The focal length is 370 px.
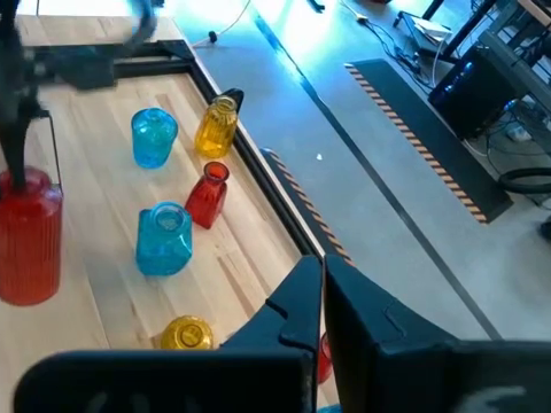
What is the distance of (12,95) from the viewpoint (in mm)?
220

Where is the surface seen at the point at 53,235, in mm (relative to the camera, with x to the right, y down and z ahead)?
(-188, 25, 319)

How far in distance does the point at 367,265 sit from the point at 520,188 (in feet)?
4.79

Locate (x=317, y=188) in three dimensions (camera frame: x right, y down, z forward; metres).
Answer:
(0.221, -0.093, 1.949)

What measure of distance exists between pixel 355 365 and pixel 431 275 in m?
2.02

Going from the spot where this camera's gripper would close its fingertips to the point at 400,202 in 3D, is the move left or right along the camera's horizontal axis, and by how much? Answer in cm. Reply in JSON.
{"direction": "right", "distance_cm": 70.5}

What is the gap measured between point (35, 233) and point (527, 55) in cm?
357.2

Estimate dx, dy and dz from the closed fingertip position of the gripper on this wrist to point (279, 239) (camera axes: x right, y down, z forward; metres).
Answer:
(-0.006, 0.038, 0.534)

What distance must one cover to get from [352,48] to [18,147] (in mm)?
3001

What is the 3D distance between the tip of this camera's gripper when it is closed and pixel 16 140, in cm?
25.6

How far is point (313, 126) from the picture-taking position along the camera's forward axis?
87.30 inches

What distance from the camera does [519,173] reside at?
101.72 inches

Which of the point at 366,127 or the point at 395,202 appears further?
the point at 366,127

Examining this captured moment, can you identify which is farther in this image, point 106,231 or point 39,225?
point 106,231

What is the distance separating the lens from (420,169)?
2368 mm

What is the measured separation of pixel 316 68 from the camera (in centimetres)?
257.0

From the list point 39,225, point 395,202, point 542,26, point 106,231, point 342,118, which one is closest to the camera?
point 39,225

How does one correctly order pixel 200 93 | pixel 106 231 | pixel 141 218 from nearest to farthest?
pixel 141 218 → pixel 106 231 → pixel 200 93

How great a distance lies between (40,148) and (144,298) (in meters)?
0.29

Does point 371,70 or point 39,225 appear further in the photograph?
point 371,70

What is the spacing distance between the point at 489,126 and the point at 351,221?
5.484 feet

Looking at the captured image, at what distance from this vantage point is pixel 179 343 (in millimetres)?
408

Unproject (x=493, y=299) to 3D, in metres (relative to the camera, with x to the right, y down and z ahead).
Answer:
(1.181, 0.508, 1.972)

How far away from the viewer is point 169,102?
724 mm

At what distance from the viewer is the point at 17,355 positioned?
0.39 metres

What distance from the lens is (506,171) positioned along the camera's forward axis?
2.66 metres

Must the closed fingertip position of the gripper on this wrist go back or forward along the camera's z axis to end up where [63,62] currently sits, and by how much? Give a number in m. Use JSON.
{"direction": "forward", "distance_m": 0.139}
